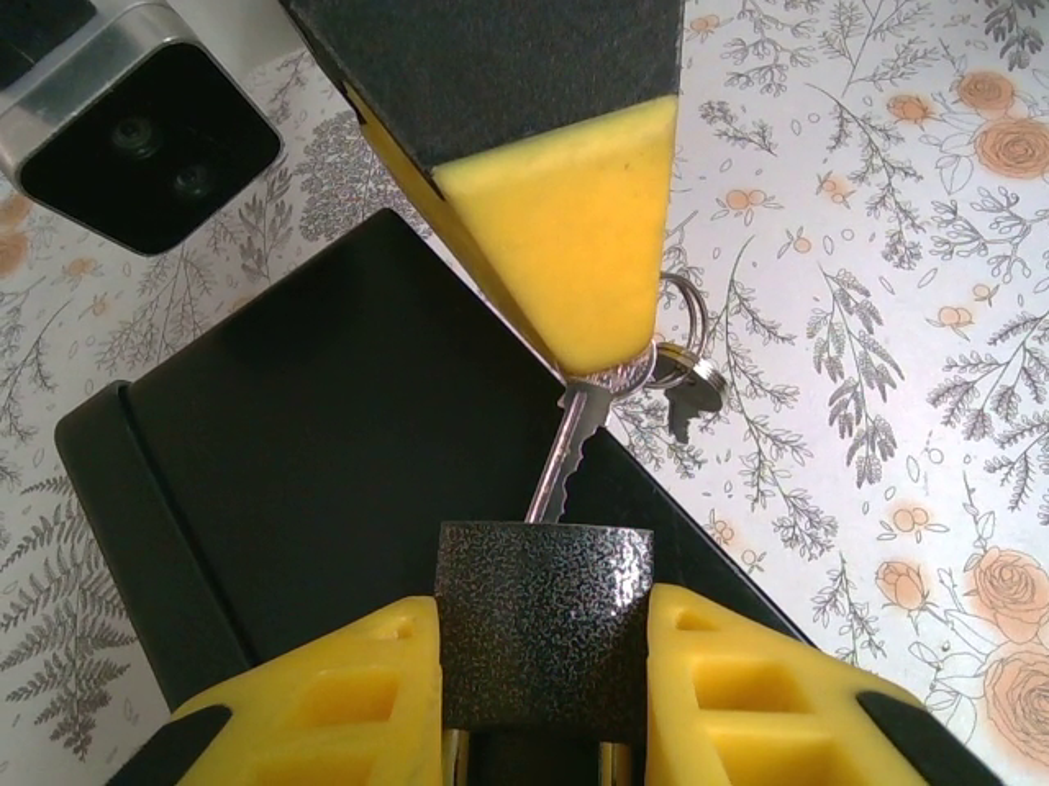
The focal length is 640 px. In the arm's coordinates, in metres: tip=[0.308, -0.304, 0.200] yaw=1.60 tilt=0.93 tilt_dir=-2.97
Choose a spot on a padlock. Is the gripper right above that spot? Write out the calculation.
Padlock: at (544, 573)
Where the gripper would land: (542, 627)
Error right in the image ≈ 0.002 m
Error up in the image ≈ 0.007 m
Image right, in the arm's axes = (cos(yaw), sin(yaw)) = (cos(1.60), sin(1.60)) = (-0.029, 1.000)
Image up, in the arm's axes = (-sin(yaw), cos(yaw)) = (-1.000, -0.029)
Move = error right × image right + error up × image up = 0.002 × (-0.029, 1.000) + 0.007 × (-1.000, -0.029) = (-0.007, 0.002) m
Goal = tip + move = (0.308, -0.304) + (-0.007, 0.002) = (0.301, -0.302) m
Distance to move = √((-0.007)² + 0.002²) = 0.007 m
Lined up (within 0.02 m)? 0.007 < 0.02, so yes
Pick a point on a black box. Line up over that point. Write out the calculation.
Black box: at (312, 492)
Where the gripper would land: (542, 627)
Error right in the image ≈ -0.044 m
Error up in the image ≈ 0.026 m
Image right, in the arm's axes = (cos(yaw), sin(yaw)) = (cos(1.60), sin(1.60)) = (-0.029, 1.000)
Image up, in the arm's axes = (-sin(yaw), cos(yaw)) = (-1.000, -0.029)
Move = error right × image right + error up × image up = -0.044 × (-0.029, 1.000) + 0.026 × (-1.000, -0.029) = (-0.025, -0.045) m
Goal = tip + move = (0.308, -0.304) + (-0.025, -0.045) = (0.283, -0.349) m
Distance to move = √((-0.025)² + (-0.045)²) = 0.051 m
Already lined up (within 0.02 m)? 0.051 ≥ 0.02, so no
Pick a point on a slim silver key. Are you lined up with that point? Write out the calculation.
Slim silver key: at (566, 467)
Where the gripper would land: (542, 627)
Error right in the image ≈ 0.005 m
Error up in the image ≈ 0.025 m
Image right, in the arm's axes = (cos(yaw), sin(yaw)) = (cos(1.60), sin(1.60)) = (-0.029, 1.000)
Image up, in the arm's axes = (-sin(yaw), cos(yaw)) = (-1.000, -0.029)
Move = error right × image right + error up × image up = 0.005 × (-0.029, 1.000) + 0.025 × (-1.000, -0.029) = (-0.025, 0.004) m
Goal = tip + move = (0.308, -0.304) + (-0.025, 0.004) = (0.283, -0.300) m
Distance to move = √((-0.025)² + 0.004²) = 0.025 m
Lined up (within 0.02 m)? 0.025 ≥ 0.02, so no
